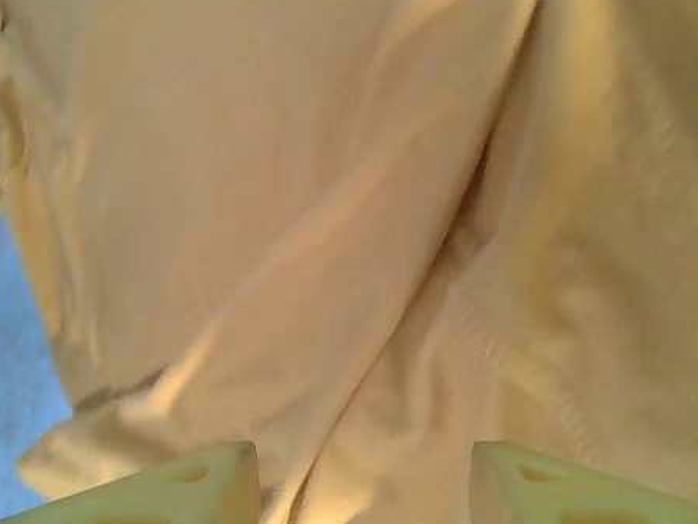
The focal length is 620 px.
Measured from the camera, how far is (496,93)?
162 mm

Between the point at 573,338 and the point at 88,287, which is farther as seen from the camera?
the point at 88,287

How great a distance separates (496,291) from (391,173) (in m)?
0.05

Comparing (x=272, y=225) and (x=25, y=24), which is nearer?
(x=272, y=225)

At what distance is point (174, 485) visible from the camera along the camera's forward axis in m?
0.07

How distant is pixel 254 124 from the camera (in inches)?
10.38

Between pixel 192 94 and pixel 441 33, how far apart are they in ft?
0.54

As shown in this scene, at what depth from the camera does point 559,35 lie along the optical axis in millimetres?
157

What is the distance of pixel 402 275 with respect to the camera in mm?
187

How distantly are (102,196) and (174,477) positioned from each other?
13.36 inches

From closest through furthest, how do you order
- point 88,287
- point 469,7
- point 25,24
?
point 469,7 → point 88,287 → point 25,24

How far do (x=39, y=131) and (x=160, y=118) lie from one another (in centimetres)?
19.0

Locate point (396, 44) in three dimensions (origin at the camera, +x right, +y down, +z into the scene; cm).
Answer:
(1.5, -6.8, 19.0)

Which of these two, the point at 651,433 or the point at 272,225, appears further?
the point at 272,225

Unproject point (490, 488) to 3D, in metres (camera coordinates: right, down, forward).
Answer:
(0.018, 0.028, 0.078)

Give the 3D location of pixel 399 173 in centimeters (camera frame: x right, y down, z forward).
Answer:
(1.5, -2.7, 18.4)

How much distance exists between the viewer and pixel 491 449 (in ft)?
0.26

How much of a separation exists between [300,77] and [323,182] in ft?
0.14

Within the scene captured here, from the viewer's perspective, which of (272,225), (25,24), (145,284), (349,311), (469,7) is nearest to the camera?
(469,7)

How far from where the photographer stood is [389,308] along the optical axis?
0.19m

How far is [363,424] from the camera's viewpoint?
0.21m

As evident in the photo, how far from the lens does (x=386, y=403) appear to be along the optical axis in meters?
0.20

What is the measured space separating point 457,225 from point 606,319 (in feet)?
0.16
